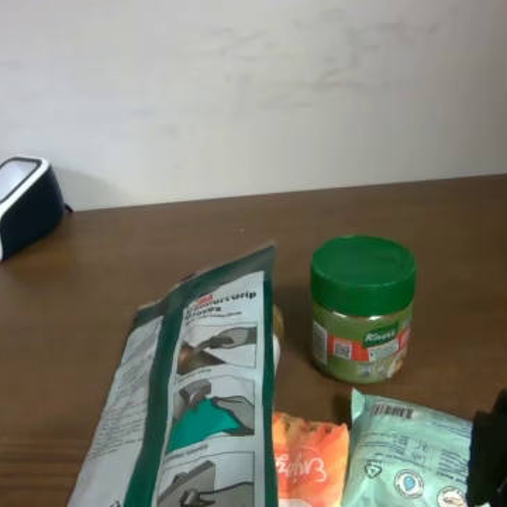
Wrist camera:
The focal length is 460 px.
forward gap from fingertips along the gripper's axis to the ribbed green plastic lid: 18.7 cm.
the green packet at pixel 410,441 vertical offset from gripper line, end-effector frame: 11.2 cm down.
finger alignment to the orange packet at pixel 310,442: 5.5 cm right / 12.3 cm down.
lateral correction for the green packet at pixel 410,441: Right.
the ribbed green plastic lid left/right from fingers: 9.7 cm right.
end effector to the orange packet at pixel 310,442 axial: 10.8 cm.
